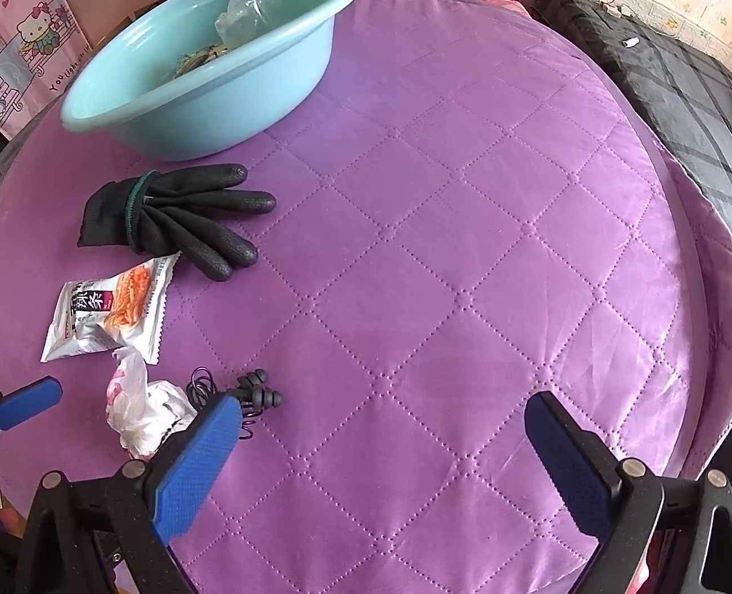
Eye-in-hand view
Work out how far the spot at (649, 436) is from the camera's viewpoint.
13.7 cm.
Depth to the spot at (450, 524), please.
14.3 cm.
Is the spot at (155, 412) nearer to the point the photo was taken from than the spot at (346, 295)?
Yes.
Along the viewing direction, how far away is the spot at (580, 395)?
15.3 cm.
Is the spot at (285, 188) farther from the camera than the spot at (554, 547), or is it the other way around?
The spot at (285, 188).
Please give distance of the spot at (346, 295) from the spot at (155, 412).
11.9 cm.
